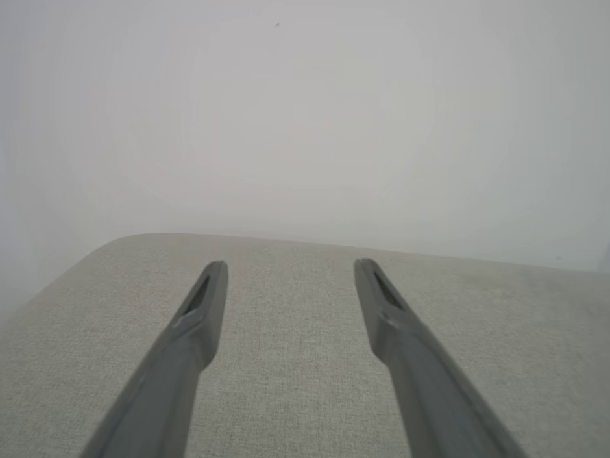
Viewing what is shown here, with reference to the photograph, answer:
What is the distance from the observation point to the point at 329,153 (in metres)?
0.617

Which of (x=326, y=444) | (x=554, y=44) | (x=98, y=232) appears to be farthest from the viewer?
(x=98, y=232)

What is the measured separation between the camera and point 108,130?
585 millimetres

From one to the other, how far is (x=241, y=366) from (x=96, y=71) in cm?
57.6

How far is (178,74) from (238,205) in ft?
0.875

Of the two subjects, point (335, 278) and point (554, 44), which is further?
point (554, 44)

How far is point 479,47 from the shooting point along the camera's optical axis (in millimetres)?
541

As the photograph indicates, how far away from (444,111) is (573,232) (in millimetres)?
420

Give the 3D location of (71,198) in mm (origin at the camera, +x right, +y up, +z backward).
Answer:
(-496, 65, -644)

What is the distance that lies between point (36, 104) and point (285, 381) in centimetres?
67.6

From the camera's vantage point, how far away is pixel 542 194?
2.190 feet

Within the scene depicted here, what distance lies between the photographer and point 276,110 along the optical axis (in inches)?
22.83

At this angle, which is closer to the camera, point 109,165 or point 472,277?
point 472,277

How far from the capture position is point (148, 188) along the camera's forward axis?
0.639m

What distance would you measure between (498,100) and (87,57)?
747mm

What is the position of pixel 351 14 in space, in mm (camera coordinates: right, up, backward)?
(77, 356, -513)

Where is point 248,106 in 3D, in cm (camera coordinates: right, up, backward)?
(-10.5, 22.7, -57.4)

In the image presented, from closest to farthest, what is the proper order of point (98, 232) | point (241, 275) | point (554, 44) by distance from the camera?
point (241, 275), point (554, 44), point (98, 232)

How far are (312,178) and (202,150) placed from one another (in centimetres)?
22.3

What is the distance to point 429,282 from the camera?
1.394 ft

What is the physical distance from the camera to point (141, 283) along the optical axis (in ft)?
1.269

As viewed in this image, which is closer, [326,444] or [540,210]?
[326,444]

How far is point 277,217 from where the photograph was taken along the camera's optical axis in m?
0.671
